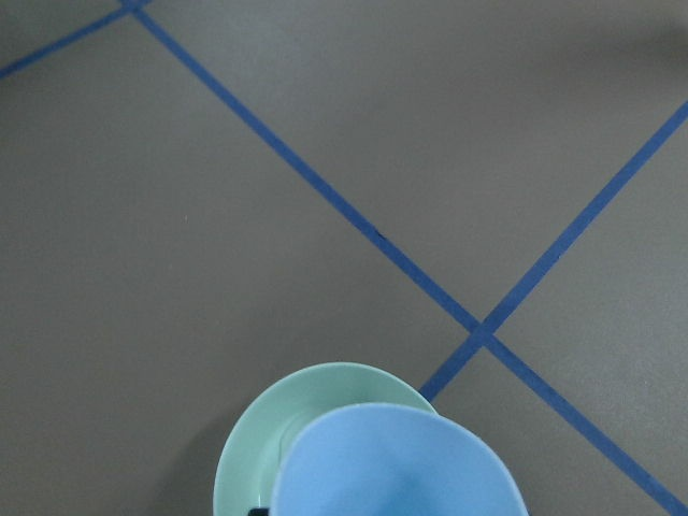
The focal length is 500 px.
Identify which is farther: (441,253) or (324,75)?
(324,75)

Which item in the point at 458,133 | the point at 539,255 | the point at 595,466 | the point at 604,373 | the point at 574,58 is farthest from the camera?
the point at 574,58

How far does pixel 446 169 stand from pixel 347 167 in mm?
76

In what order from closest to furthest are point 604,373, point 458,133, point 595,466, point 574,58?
point 595,466 → point 604,373 → point 458,133 → point 574,58

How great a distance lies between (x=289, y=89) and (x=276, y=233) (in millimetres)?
135

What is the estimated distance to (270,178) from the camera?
36.7cm

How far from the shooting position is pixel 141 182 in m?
0.361

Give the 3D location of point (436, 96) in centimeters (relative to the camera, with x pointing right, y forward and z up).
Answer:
(7.7, 41.2, 13.3)

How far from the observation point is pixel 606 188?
0.378m

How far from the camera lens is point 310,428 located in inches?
6.14

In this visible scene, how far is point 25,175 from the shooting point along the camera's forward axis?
0.359 meters

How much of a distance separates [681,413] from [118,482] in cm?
33.4

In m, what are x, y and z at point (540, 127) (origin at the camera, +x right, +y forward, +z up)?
(0.159, 0.403, 0.105)

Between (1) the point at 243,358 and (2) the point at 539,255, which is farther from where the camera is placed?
(2) the point at 539,255

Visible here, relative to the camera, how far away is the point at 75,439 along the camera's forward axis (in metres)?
0.281

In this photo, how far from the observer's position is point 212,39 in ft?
1.406

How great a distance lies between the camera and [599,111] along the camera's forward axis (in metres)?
0.414

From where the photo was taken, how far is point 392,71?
42.2cm

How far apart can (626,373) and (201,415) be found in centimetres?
26.4

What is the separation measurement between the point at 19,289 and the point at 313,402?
8.10 inches

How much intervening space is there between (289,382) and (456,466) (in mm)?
110

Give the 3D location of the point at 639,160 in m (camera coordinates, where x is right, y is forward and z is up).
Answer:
(0.234, 0.392, 0.076)
